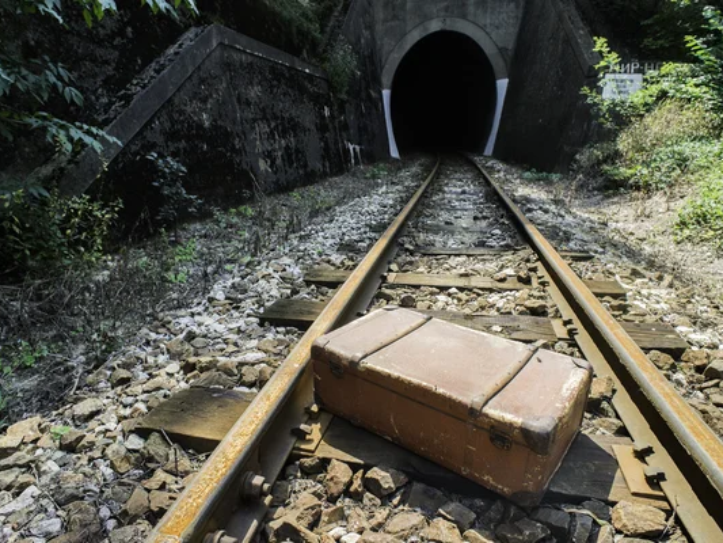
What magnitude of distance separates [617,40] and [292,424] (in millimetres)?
12696

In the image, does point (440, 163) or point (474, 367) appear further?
point (440, 163)

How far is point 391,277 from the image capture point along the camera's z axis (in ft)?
11.1

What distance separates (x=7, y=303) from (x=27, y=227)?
60 centimetres

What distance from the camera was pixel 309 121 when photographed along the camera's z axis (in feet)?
27.5

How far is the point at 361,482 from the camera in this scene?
147 cm

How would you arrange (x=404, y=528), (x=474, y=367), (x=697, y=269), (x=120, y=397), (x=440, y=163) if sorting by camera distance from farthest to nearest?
(x=440, y=163) > (x=697, y=269) > (x=120, y=397) > (x=474, y=367) > (x=404, y=528)

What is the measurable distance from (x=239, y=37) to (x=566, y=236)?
493cm

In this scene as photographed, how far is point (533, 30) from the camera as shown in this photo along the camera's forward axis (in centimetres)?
1457

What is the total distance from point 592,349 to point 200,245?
3.37 m

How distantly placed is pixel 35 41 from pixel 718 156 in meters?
7.44

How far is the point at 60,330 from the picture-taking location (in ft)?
8.08

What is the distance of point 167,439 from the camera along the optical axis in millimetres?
1640

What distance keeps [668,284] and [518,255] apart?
1091 mm

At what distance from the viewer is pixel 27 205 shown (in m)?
2.83

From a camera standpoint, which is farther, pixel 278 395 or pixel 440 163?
pixel 440 163

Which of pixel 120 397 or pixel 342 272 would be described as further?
pixel 342 272

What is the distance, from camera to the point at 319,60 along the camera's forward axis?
9.41 metres

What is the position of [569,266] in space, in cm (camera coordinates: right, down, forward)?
(155, -4, 334)

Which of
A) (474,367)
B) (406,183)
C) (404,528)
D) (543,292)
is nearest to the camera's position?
(404,528)

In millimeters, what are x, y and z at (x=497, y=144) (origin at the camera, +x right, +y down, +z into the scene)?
(5137, -4815, 16865)

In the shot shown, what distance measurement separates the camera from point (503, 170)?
11.8m

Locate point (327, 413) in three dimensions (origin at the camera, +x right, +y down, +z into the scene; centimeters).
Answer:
(-14, 57, 178)
